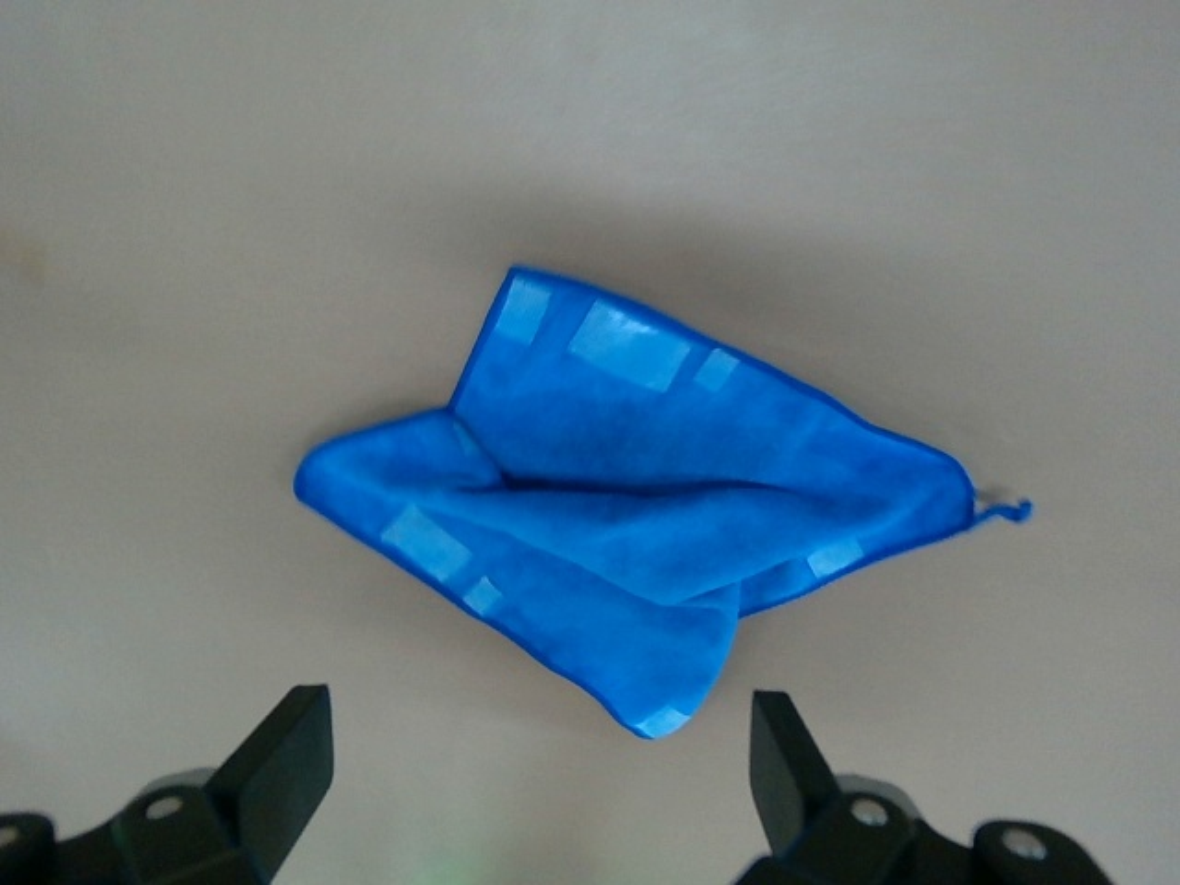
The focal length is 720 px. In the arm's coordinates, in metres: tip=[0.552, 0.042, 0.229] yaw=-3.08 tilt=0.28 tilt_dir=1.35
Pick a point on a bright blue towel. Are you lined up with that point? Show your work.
Bright blue towel: pixel (624, 487)
Spot straight below the gripper: (603, 394)
Offset right in the picture ≈ 0.011 m
Offset up in the picture ≈ -0.055 m
Picture right, in the arm's axes = (cos(yaw), sin(yaw)) = (cos(-3.08), sin(-3.08)) = (-0.998, -0.062)
Picture up, in the arm's axes = (-sin(yaw), cos(yaw)) = (0.062, -0.998)
Move = offset right × picture right + offset up × picture up = 0.011 × (-0.998, -0.062) + (-0.055) × (0.062, -0.998) = (-0.014, 0.054) m
Goal = tip + move = (0.552, 0.042) + (-0.014, 0.054) = (0.538, 0.096) m
Distance to move = √((-0.014)² + 0.054²) = 0.056 m
Lined up (within 0.02 m)? 0.056 ≥ 0.02, so no
